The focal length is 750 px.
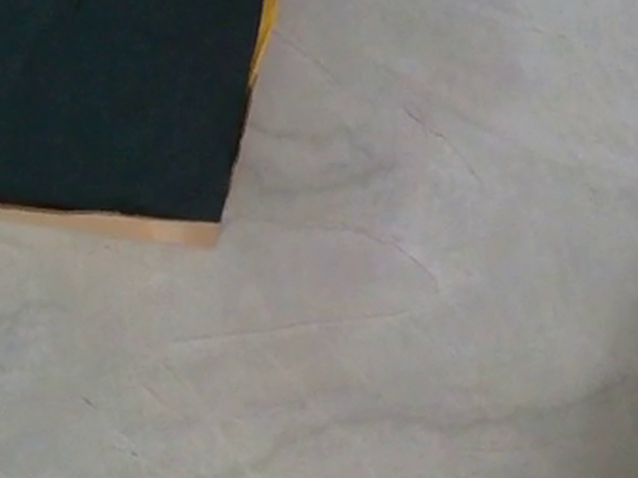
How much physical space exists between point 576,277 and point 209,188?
0.620 feet

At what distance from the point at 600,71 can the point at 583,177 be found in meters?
0.060

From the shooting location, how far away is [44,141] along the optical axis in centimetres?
27.3

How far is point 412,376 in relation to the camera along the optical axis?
0.335 m

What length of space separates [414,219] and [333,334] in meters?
0.066

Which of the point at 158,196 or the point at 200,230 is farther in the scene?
the point at 200,230

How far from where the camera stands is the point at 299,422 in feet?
1.060

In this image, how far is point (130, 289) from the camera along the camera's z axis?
320 millimetres

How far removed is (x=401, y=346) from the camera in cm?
33.6

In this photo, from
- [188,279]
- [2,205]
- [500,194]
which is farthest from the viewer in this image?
[500,194]

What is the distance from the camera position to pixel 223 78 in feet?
0.933

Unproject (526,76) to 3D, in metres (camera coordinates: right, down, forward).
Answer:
(0.106, -0.083, 0.370)

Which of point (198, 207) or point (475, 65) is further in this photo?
point (475, 65)

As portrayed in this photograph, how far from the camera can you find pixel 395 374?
1.095 ft

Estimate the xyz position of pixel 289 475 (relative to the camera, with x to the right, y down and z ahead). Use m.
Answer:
(-0.012, 0.100, 0.319)

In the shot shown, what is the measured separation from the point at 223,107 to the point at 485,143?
0.140 meters

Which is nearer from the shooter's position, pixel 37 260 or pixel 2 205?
pixel 2 205

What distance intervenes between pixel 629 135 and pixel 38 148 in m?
0.280

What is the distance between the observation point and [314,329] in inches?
13.02

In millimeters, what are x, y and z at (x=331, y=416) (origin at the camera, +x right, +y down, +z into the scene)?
(6, 77, 326)

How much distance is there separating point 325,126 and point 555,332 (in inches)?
5.81

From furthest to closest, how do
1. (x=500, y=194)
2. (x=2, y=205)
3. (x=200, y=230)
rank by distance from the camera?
(x=500, y=194) → (x=200, y=230) → (x=2, y=205)

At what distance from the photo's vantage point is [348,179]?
344 mm
